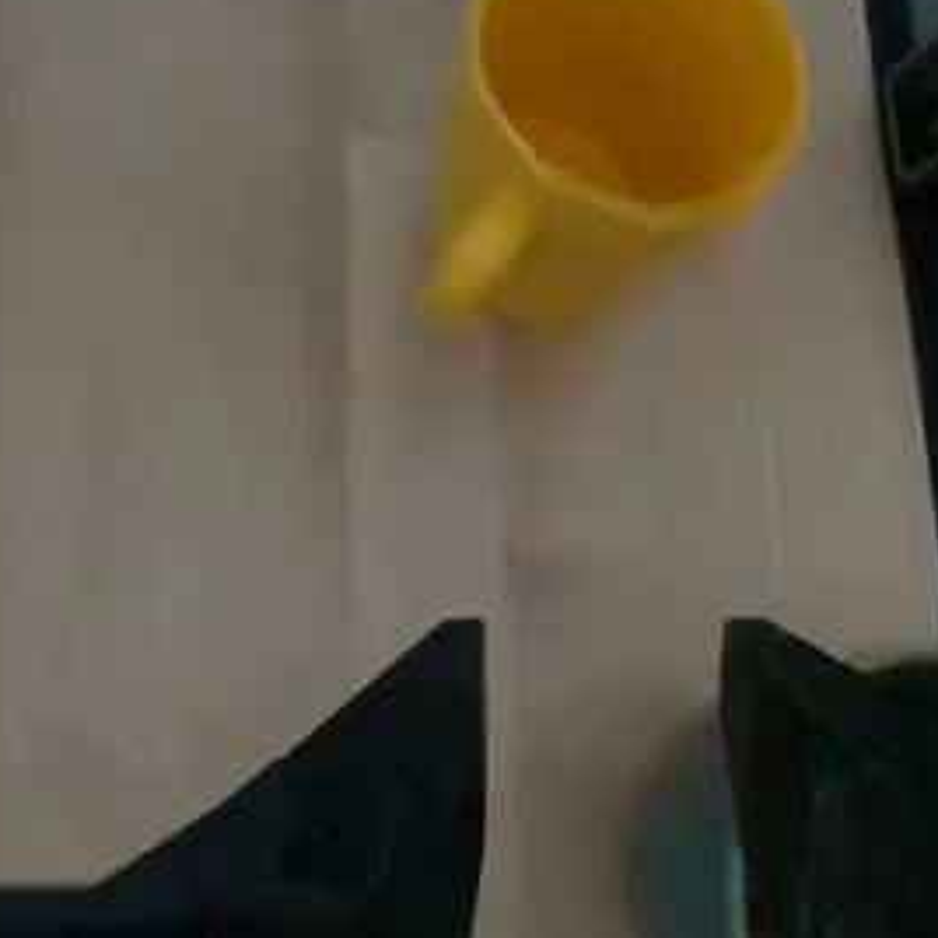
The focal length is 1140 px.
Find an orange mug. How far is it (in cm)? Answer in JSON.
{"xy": [628, 106], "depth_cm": 34.6}
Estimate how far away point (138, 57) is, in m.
0.34
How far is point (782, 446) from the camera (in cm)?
37.1
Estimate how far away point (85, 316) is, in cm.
32.1
